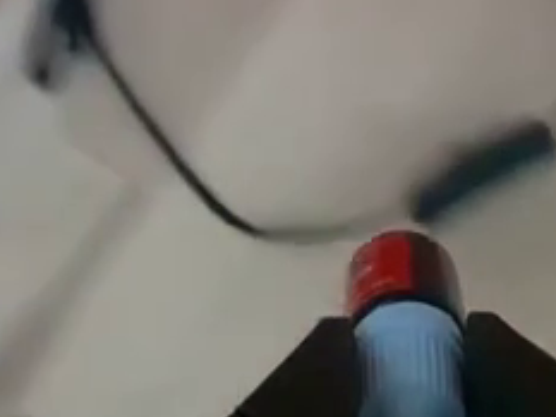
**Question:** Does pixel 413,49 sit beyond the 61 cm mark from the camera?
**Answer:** No.

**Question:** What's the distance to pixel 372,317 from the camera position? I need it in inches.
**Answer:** About 4.0 in from the camera.

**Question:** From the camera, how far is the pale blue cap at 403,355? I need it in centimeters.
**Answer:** 9.6 cm.

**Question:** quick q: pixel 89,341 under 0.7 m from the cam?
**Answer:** Yes.

